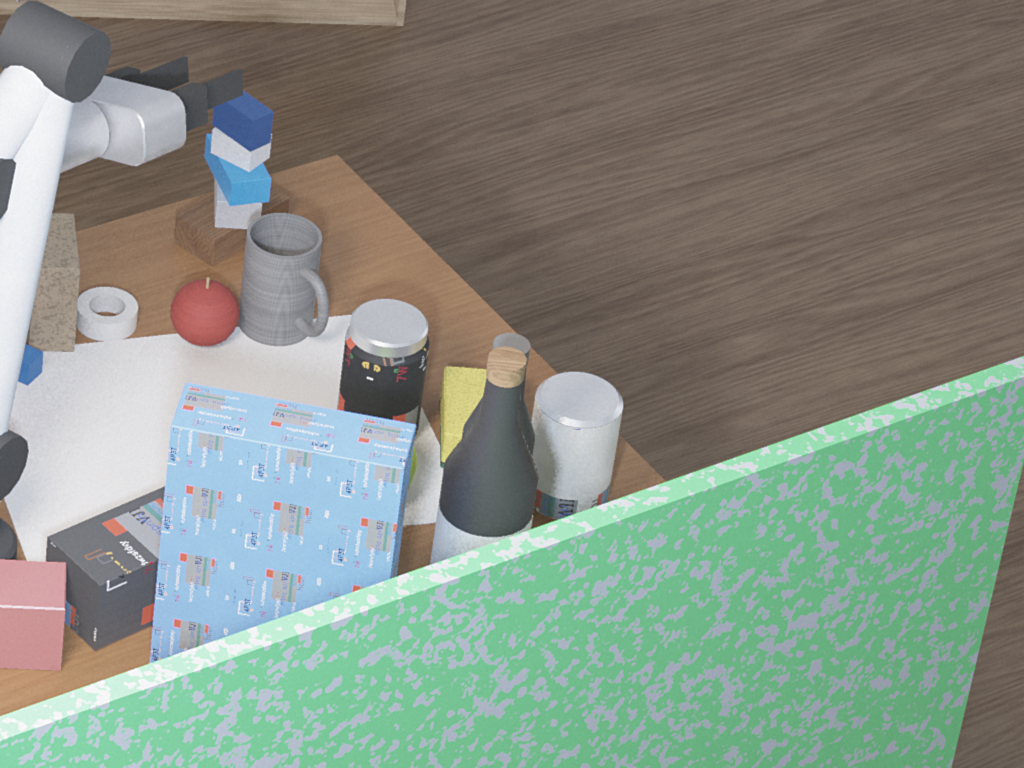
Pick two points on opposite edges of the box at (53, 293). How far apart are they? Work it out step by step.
Real size ≈ 12.0 cm
Opposite edges: (50, 351), (59, 214)
Apparent size = √((59 - 50)² + (351 - 214)²) = 137 px
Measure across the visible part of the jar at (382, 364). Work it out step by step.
Real size ≈ 7.0 cm
Opposite edges: (343, 359), (425, 370)
Apparent size = √((425 - 343)² + (370 - 359)²) = 83 px
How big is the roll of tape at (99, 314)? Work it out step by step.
Real size ≈ 5.2 cm
Opposite edges: (77, 314), (136, 314)
Apparent size = 136 - 77 = 59 px
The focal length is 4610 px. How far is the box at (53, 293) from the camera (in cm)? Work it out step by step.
Depth = focal length × real size / apparent size = 4610 × 12.0 / 137 = 403.8 cm
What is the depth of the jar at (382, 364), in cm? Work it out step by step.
Depth = focal length × real size / apparent size = 4610 × 7.0 / 83 = 388.8 cm
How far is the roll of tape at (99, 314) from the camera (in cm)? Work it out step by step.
Depth = focal length × real size / apparent size = 4610 × 5.2 / 59 = 406.3 cm
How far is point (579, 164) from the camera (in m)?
5.376
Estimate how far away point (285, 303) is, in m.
4.027
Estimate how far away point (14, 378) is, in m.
3.657
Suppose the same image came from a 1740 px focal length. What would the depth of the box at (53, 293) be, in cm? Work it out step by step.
Depth = focal length × real size / apparent size = 1740 × 12.0 / 137 = 152.4 cm
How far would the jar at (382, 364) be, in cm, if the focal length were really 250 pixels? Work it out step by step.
Depth = focal length × real size / apparent size = 250 × 7.0 / 83 = 21.1 cm
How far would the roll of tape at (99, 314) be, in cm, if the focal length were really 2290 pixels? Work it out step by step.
Depth = focal length × real size / apparent size = 2290 × 5.2 / 59 = 201.8 cm
